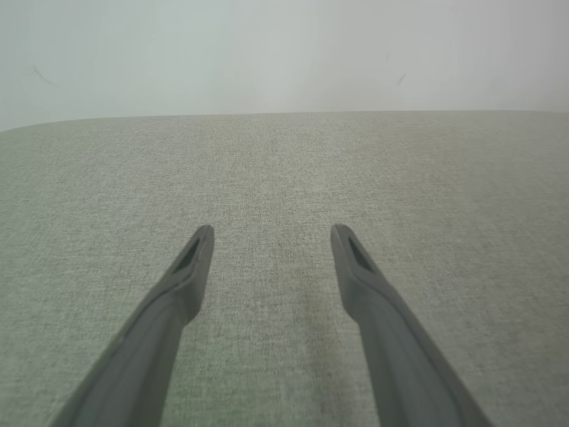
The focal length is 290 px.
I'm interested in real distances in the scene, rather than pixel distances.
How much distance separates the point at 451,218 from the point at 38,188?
286mm

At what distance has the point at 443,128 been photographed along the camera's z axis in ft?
0.967

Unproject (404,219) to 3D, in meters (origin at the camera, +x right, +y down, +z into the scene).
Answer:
(0.073, 0.004, 0.178)

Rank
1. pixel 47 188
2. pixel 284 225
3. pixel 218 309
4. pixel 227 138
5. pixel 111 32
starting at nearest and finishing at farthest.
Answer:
1. pixel 218 309
2. pixel 284 225
3. pixel 47 188
4. pixel 227 138
5. pixel 111 32

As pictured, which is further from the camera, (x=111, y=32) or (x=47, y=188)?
(x=111, y=32)

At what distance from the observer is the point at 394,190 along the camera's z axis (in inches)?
7.87

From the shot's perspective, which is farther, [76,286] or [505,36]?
[505,36]

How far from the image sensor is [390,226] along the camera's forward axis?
6.80 inches

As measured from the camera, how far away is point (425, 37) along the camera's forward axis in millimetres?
468

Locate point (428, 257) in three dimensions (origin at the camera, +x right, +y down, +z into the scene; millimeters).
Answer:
(77, 24, 156)

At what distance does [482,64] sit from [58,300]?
2.147ft

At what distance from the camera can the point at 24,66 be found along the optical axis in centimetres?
40.8

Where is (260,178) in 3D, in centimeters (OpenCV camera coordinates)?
(-1.7, -2.5, 20.9)

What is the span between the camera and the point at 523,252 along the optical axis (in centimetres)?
16.1

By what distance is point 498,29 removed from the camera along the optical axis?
1.552 feet

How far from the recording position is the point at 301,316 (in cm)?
12.8

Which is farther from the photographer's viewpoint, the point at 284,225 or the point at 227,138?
the point at 227,138

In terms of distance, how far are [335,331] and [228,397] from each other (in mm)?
51

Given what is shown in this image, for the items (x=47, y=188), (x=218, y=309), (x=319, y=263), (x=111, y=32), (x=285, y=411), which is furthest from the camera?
(x=111, y=32)

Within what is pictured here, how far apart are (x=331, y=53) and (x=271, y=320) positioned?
459 mm

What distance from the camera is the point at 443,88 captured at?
0.520 m

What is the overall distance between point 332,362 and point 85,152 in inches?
10.45

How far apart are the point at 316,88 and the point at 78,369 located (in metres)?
0.492
